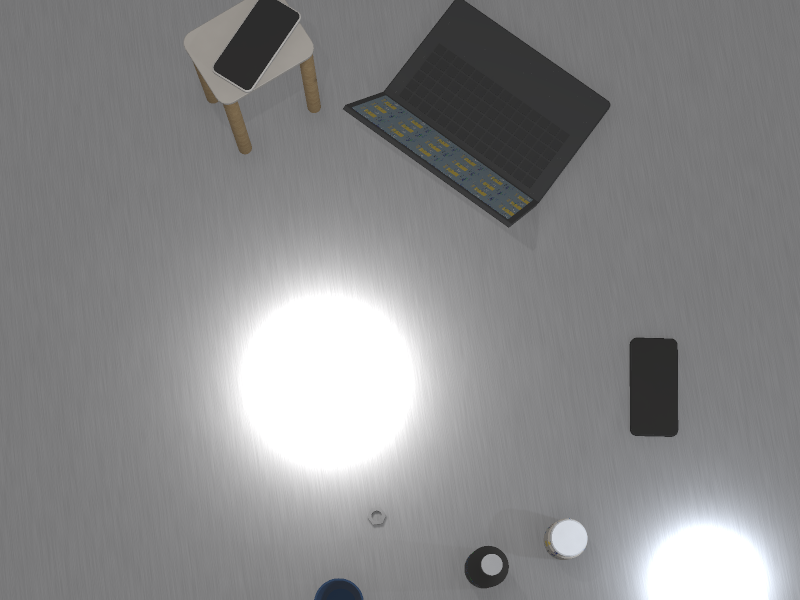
[request] What's the 3D distance the bottle at (486,567) to the point at (567,109)? [m] Answer in JSON.
[reply] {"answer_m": 0.79}
[request] What's the camera's distance to the bottle at (486,567)? [m] Answer in JSON.
[reply] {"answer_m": 2.29}
[request] Distance of the point at (491,53) from camera < 5 m? Answer in JSON.
[reply] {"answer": true}
[request] Give the depth of the point at (337,38) relative to the camera. [m] Answer in JSON.
[reply] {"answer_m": 2.68}
[request] Quick check: how far is the phone at (256,43) from the point at (337,38)? [m] Answer in JSON.
[reply] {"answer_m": 0.32}
[request] What's the length of the vector from the laptop at (484,113) to the point at (116,493)? [m] Answer in JSON.
[reply] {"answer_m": 0.85}
[request] More than 5 m between the camera and the phone at (256,43)? Answer in JSON.
[reply] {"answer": false}
